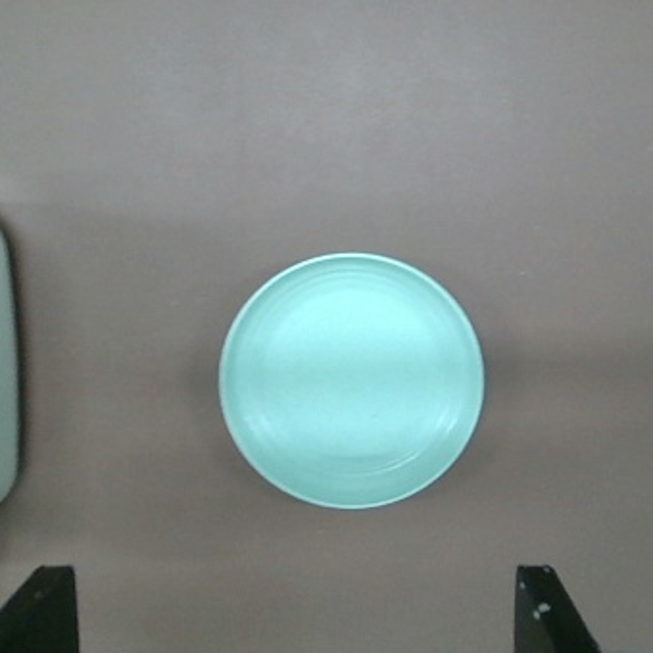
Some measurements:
How far is the pale mint-green plate at pixel column 350, row 360 beyond where the jaws currently end, along the gripper axis?
(A) 771 mm
(B) 416 mm
Answer:
(B)
How far do I need to slide sideways to line up with the pale mint-green plate at pixel column 350, row 360 (millimetres)?
Answer:
Right 13 mm.
